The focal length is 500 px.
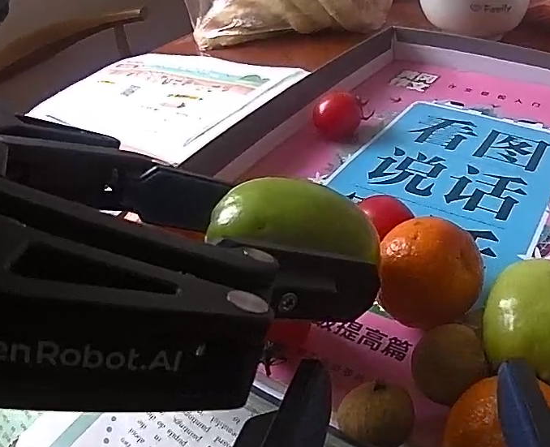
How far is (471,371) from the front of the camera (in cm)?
14.1

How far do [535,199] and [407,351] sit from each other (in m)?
0.113

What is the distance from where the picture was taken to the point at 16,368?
6.2cm

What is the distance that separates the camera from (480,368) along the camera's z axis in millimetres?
142

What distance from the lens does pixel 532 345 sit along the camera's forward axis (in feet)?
0.426

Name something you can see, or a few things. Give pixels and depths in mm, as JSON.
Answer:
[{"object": "orange", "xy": [477, 443], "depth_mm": 117}, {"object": "brown fruit", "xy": [375, 414], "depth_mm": 142}]

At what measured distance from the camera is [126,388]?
70 millimetres

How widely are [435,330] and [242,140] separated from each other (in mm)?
168

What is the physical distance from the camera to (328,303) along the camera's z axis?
0.123 m

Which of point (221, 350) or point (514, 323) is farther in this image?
point (514, 323)

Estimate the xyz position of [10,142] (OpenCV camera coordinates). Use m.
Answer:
(-0.077, -0.022, 0.126)

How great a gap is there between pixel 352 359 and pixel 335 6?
1.271 feet

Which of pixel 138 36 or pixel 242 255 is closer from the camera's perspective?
pixel 242 255

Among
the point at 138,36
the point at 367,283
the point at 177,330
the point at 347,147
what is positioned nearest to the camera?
the point at 177,330

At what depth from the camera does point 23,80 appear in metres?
0.949

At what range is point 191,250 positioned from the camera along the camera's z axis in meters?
0.096

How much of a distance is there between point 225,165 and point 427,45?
19.9 cm

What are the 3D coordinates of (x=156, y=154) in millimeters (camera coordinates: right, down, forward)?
(-87, -48, 350)
